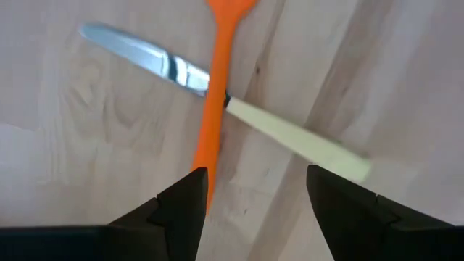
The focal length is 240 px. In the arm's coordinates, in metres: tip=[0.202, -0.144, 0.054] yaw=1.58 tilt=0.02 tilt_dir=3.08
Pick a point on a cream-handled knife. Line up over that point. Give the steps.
Cream-handled knife: pixel (239, 117)
Spot straight below the gripper: (248, 129)
Error right in the picture ~ -0.007 m
Error up in the picture ~ 0.010 m
Picture right, in the arm's axes = (cos(yaw), sin(yaw)) = (cos(1.58), sin(1.58)) = (-0.009, 1.000)
Picture up, in the arm's axes = (-sin(yaw), cos(yaw)) = (-1.000, -0.009)
Move = error right * picture right + error up * picture up = -0.007 * (-0.009, 1.000) + 0.010 * (-1.000, -0.009) = (-0.010, -0.007) m
New position = tip + move = (0.202, -0.144) + (-0.010, -0.007) = (0.192, -0.151) m
Length of the move = sqrt((-0.010)**2 + (-0.007)**2) = 0.012 m
Already lined up (within 0.02 m)? 0.012 < 0.02, so yes
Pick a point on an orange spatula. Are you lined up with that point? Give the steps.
Orange spatula: pixel (215, 95)
Spot straight below the gripper: (248, 129)
Error right in the picture ~ -0.023 m
Error up in the picture ~ 0.026 m
Picture right, in the arm's axes = (cos(yaw), sin(yaw)) = (cos(1.58), sin(1.58)) = (-0.009, 1.000)
Picture up, in the arm's axes = (-sin(yaw), cos(yaw)) = (-1.000, -0.009)
Move = error right * picture right + error up * picture up = -0.023 * (-0.009, 1.000) + 0.026 * (-1.000, -0.009) = (-0.026, -0.023) m
New position = tip + move = (0.202, -0.144) + (-0.026, -0.023) = (0.176, -0.167) m
Length of the move = sqrt((-0.026)**2 + (-0.023)**2) = 0.035 m
Lined up (within 0.02 m)? 0.035 >= 0.02, so no
